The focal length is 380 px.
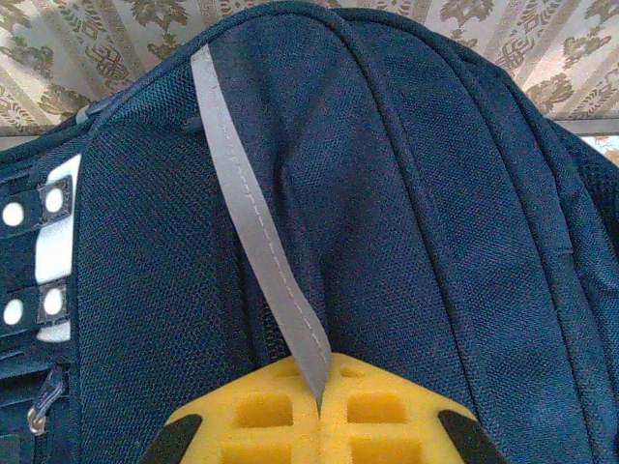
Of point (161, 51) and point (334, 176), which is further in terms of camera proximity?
point (161, 51)

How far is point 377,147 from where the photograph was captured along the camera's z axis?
4.80 inches

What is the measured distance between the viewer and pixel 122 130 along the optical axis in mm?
128

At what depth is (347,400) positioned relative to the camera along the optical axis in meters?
0.069

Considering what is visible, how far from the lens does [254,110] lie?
0.116 metres

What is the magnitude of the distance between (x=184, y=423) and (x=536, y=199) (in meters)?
0.131

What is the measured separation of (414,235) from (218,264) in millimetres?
60

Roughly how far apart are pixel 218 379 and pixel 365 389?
54mm

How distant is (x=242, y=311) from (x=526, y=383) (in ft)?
0.300

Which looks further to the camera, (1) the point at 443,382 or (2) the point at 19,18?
(2) the point at 19,18

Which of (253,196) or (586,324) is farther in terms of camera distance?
(586,324)

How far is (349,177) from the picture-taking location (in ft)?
0.398

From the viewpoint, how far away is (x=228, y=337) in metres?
0.110

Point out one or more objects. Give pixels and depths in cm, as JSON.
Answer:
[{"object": "grey strap", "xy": [243, 203], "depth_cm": 9.1}]

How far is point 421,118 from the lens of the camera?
13.2cm

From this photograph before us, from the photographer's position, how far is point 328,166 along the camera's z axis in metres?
0.120

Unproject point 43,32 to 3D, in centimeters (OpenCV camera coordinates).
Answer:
(-25.2, -18.7, 34.8)

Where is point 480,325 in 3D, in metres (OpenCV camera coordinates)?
(0.053, 0.029, 0.119)
